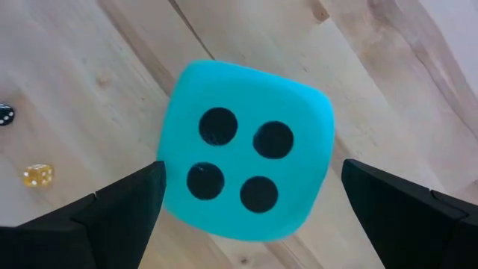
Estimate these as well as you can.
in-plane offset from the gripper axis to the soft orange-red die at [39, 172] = Left 0.16 metres; down 0.04 metres.
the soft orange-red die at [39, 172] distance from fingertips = 0.18 metres.
